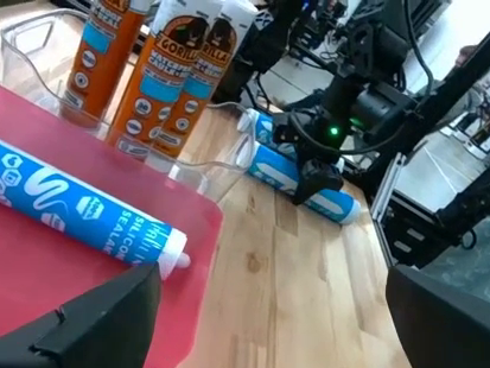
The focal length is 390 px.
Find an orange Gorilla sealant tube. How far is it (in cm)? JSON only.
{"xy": [108, 43], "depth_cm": 37.9}
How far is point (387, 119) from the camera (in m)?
0.491
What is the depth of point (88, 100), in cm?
41.3
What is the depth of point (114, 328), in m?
0.076
